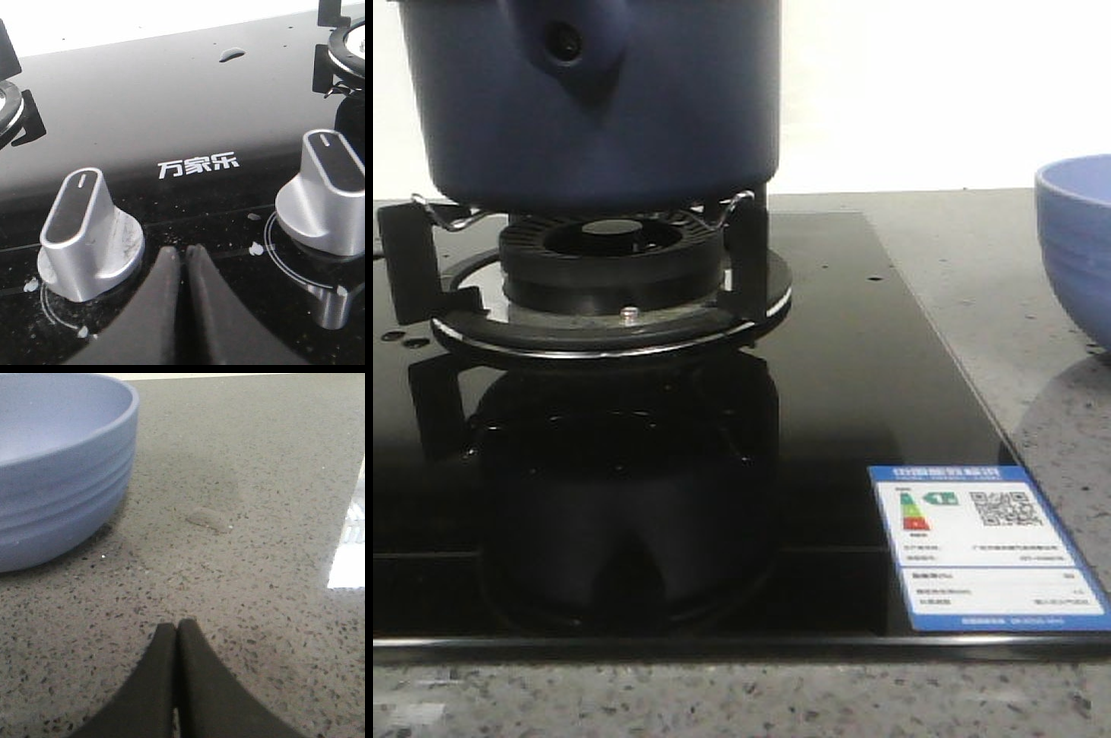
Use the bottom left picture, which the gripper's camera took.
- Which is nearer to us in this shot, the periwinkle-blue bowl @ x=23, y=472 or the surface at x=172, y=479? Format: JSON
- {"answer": "periwinkle-blue bowl @ x=23, y=472"}
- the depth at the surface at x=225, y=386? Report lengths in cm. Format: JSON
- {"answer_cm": 46.8}
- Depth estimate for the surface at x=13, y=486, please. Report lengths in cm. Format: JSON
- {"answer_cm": 13.0}
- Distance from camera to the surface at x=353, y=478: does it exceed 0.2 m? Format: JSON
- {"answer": true}
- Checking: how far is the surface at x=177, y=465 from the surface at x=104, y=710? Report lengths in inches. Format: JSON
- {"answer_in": 9.4}
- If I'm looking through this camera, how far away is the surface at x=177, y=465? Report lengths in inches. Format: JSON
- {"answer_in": 11.4}
